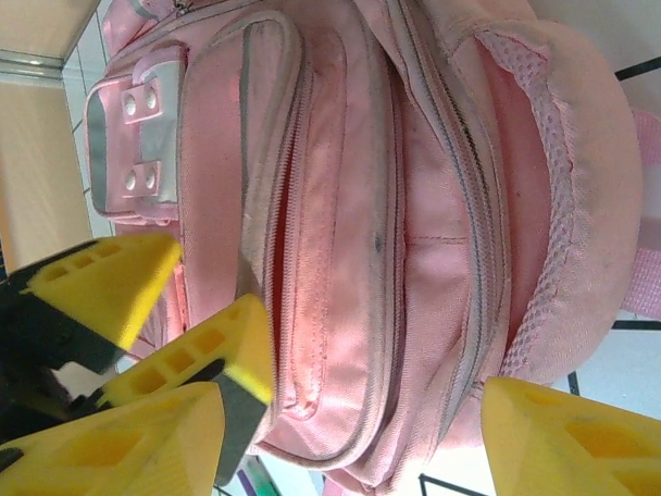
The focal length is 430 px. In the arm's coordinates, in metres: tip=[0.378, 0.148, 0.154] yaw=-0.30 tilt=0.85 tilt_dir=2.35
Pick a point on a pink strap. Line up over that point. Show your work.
Pink strap: at (658, 294)
Going straight down, the gripper lands at: (501, 327)
Gap right in the picture ~ 0.032 m
Gap up in the picture ~ 0.004 m
Picture right, in the arm's axes = (cos(yaw), sin(yaw)) = (cos(-0.30), sin(-0.30)) = (0.955, -0.296)
Picture up, in the arm's axes = (-sin(yaw), cos(yaw)) = (0.296, 0.955)
Move = gap right * picture right + gap up * picture up = 0.032 * (0.955, -0.296) + 0.004 * (0.296, 0.955) = (0.032, -0.006) m
New position = tip + move = (0.378, 0.148) + (0.032, -0.006) = (0.410, 0.142) m
Distance to move = sqrt(0.032**2 + (-0.006)**2) = 0.033 m
Already lined up (within 0.02 m)? 0.033 >= 0.02, so no
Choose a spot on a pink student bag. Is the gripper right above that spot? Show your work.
Pink student bag: at (399, 158)
Going straight down, the gripper lands at: (501, 327)
Gap right in the picture ~ -0.045 m
Gap up in the picture ~ 0.059 m
Picture right, in the arm's axes = (cos(yaw), sin(yaw)) = (cos(-0.30), sin(-0.30)) = (0.955, -0.296)
Picture up, in the arm's axes = (-sin(yaw), cos(yaw)) = (0.296, 0.955)
Move = gap right * picture right + gap up * picture up = -0.045 * (0.955, -0.296) + 0.059 * (0.296, 0.955) = (-0.026, 0.070) m
New position = tip + move = (0.378, 0.148) + (-0.026, 0.070) = (0.352, 0.218) m
Distance to move = sqrt((-0.026)**2 + 0.070**2) = 0.075 m
Lined up (within 0.02 m)? 0.075 >= 0.02, so no
